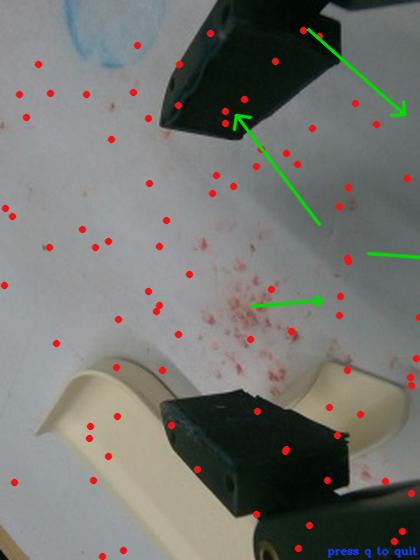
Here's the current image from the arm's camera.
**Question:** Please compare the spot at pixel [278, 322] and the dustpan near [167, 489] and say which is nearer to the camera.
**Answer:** the spot at pixel [278, 322]

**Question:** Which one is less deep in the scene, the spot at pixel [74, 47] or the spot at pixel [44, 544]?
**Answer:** the spot at pixel [74, 47]

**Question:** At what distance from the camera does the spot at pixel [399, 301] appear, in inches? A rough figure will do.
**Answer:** 5 in

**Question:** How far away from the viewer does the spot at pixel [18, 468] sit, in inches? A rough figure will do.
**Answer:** 11 in

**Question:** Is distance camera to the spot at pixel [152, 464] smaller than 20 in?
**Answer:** yep

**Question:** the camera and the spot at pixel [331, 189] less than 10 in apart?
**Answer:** yep

